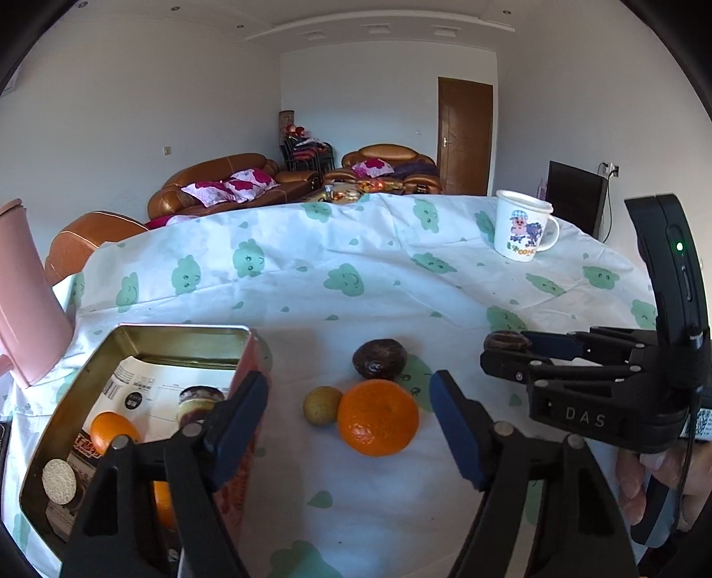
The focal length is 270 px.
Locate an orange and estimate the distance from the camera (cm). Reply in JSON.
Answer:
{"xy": [378, 417], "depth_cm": 13.4}

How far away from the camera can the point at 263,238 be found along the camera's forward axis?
0.36m

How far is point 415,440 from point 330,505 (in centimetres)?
6.7

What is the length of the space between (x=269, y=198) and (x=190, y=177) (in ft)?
2.89

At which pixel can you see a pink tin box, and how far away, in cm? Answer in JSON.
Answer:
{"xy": [134, 336], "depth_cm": 18.9}

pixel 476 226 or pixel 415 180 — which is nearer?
pixel 476 226

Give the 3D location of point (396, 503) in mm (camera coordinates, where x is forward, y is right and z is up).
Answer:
(119, 27, -110)

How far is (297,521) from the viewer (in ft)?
0.36

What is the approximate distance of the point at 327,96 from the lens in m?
3.48

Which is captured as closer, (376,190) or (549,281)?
(549,281)

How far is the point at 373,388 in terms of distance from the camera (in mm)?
147

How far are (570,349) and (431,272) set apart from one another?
0.666ft

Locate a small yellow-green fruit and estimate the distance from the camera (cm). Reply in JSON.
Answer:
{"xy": [319, 405], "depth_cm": 15.8}

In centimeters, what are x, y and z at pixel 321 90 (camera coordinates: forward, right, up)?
(344.4, -45.1, 351.8)

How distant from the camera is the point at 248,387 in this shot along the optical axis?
9.3cm

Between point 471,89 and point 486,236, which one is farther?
point 471,89

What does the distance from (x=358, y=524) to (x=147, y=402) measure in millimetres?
182

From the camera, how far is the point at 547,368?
0.364ft

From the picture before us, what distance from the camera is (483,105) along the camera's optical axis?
2.99 meters

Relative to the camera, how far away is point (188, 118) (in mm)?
2109
